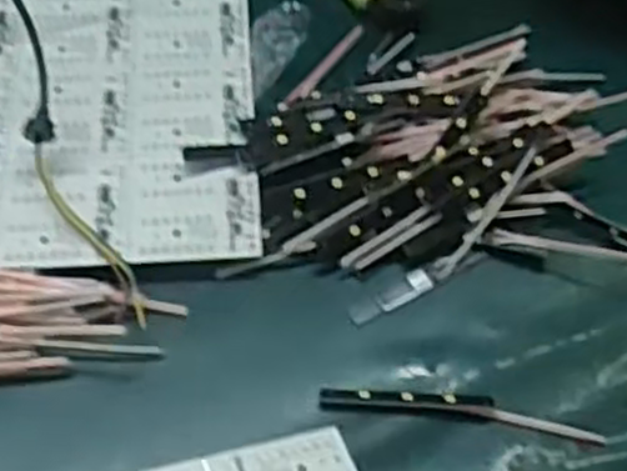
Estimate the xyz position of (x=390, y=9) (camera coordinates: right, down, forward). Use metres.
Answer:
(0.039, -0.116, 0.502)

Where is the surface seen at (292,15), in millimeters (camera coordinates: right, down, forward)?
(-10, -105, 466)

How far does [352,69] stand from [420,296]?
0.128m

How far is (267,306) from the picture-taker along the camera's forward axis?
1.376 feet

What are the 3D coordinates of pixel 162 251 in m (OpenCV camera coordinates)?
(-0.065, 0.007, 0.416)

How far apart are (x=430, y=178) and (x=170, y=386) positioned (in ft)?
0.468

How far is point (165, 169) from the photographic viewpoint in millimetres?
440

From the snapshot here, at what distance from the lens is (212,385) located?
399mm

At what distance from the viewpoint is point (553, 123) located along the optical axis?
0.450 metres

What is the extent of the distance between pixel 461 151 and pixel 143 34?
0.173 meters

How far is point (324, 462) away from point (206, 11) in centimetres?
24.4

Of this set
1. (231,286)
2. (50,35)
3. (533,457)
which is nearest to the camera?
(533,457)

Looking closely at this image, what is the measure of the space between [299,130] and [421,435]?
14.8 cm

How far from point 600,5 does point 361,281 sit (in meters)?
0.213

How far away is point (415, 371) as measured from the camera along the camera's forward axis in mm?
403

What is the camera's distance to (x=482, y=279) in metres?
0.427

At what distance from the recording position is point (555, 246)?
425mm

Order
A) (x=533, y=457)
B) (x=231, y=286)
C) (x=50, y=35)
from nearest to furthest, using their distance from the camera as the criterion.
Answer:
(x=533, y=457) → (x=231, y=286) → (x=50, y=35)

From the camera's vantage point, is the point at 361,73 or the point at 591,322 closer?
the point at 591,322

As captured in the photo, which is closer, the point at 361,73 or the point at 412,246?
the point at 412,246

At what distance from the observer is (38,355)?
15.37 inches

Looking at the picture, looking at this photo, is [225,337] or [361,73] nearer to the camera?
[225,337]

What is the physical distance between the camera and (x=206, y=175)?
1.435 feet
